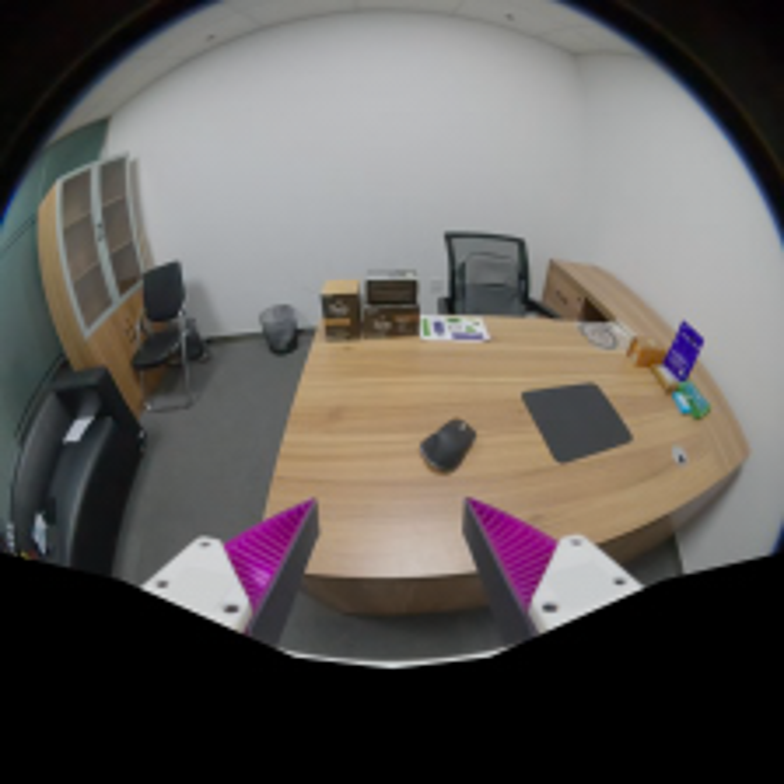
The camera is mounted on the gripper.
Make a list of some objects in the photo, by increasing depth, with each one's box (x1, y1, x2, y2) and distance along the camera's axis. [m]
1. black computer mouse: [420, 420, 476, 472], 0.517 m
2. black mouse pad: [522, 385, 634, 462], 0.598 m
3. brown cardboard box: [626, 336, 668, 368], 0.720 m
4. brown cardboard box: [322, 280, 360, 340], 0.745 m
5. brown cardboard box: [364, 270, 420, 304], 0.746 m
6. brown cardboard box: [364, 304, 420, 340], 0.800 m
7. white printed paper: [420, 315, 490, 343], 0.885 m
8. black chair: [438, 231, 560, 318], 1.228 m
9. wooden cabinet: [542, 259, 612, 322], 1.447 m
10. black chair: [133, 262, 192, 413], 1.860 m
11. black trash bin: [259, 304, 298, 354], 1.941 m

